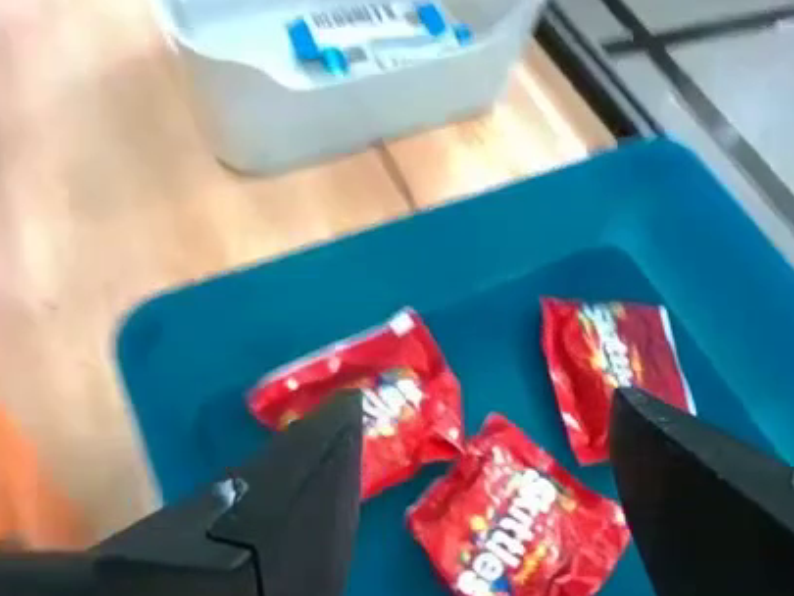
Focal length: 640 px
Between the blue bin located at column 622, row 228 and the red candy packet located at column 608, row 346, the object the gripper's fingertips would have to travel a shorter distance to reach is the red candy packet.
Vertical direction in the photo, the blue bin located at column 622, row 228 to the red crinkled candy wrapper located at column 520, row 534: down.
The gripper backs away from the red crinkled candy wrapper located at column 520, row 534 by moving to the left.
